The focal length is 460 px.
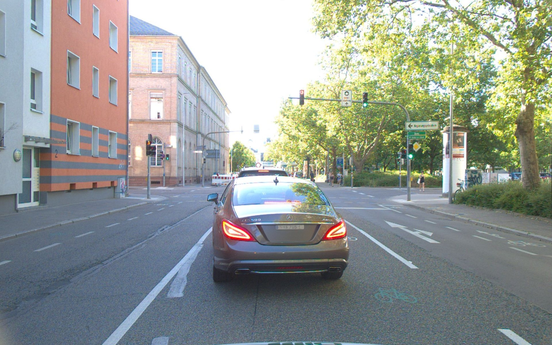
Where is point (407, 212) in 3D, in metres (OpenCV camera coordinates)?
(5.28, 1.69, 19.30)

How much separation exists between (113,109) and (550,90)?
2116cm

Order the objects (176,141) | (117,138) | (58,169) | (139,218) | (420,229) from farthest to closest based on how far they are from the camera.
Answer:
(176,141), (117,138), (58,169), (139,218), (420,229)

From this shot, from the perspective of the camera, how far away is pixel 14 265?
25.8 feet

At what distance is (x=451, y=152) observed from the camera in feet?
92.6

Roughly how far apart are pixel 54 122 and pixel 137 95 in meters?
27.0

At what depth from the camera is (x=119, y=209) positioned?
18.7m

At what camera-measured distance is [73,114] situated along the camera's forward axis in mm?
19735

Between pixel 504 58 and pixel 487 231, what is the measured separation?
21.9 feet

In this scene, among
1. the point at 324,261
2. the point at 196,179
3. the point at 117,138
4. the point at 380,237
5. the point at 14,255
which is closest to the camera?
the point at 324,261

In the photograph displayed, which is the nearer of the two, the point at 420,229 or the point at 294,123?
the point at 420,229

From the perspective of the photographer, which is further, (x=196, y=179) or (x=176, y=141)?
(x=196, y=179)

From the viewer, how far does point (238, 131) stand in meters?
47.9

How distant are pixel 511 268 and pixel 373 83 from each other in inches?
1535

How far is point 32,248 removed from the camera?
9.51 meters

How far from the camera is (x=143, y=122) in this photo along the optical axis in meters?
44.0

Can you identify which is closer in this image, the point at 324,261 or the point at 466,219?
the point at 324,261

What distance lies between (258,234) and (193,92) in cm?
4921

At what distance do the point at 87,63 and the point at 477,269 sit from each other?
19.2 m

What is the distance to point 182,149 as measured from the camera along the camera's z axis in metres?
46.8

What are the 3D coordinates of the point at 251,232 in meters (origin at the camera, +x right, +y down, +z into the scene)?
(-0.36, 0.73, 5.68)

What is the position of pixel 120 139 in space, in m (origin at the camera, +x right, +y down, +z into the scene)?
(-8.96, -1.61, 26.06)

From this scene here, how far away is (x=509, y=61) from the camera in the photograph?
16230 mm
